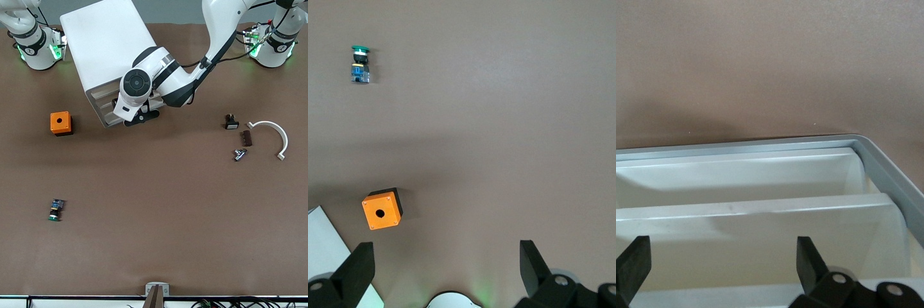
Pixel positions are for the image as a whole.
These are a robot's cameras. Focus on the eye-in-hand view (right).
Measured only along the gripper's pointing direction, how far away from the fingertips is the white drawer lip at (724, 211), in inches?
0.7 inches
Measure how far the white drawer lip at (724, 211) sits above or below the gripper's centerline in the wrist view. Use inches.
0.8 inches up
